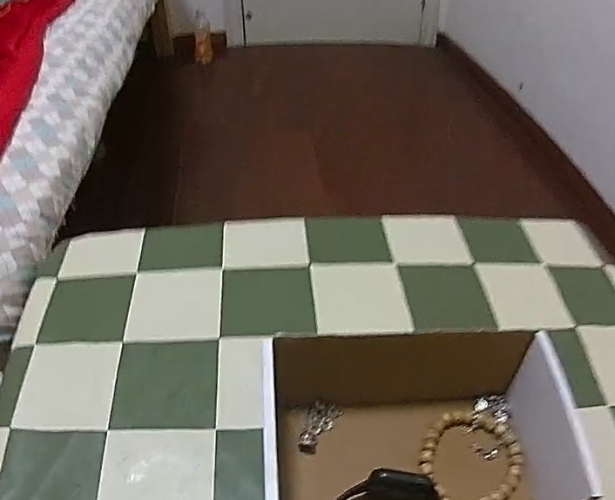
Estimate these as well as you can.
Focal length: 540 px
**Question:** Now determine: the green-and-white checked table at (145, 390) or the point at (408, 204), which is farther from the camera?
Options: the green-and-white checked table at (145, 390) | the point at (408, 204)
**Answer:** the point at (408, 204)

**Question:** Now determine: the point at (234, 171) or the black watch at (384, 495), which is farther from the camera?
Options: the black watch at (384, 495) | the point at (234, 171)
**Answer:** the point at (234, 171)

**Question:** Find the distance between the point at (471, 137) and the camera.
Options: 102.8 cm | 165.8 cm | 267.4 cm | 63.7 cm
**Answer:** 165.8 cm

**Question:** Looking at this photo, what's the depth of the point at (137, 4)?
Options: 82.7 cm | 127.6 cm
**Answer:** 127.6 cm

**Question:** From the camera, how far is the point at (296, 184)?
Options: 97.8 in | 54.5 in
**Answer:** 54.5 in

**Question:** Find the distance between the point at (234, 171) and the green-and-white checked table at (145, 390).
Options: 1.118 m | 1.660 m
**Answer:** 1.118 m

